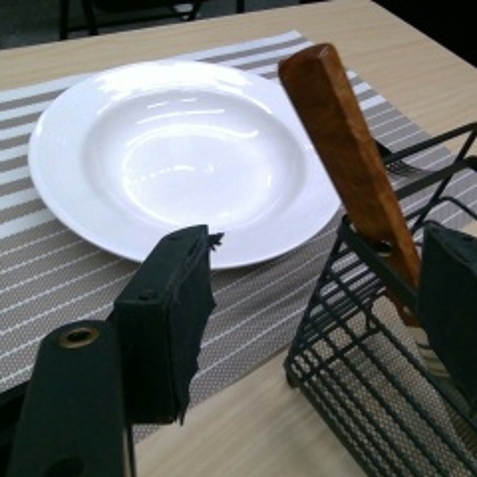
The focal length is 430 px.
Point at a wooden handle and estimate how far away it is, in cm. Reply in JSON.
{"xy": [313, 76], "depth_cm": 11.2}
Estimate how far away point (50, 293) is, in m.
0.246
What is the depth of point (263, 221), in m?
0.285
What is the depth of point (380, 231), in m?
0.132
